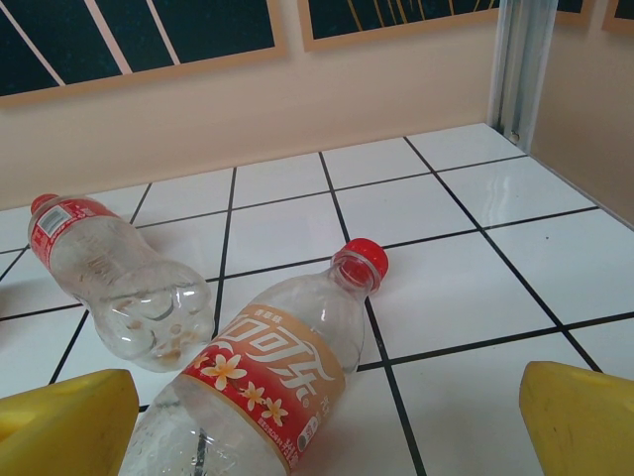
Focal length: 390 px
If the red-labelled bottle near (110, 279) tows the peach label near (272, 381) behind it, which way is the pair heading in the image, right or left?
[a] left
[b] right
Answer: a
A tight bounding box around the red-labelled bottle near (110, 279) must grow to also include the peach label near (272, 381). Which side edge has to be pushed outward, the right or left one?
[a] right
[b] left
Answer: a
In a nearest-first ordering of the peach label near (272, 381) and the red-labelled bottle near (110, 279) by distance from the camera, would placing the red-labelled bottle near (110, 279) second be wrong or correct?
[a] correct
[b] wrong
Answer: a
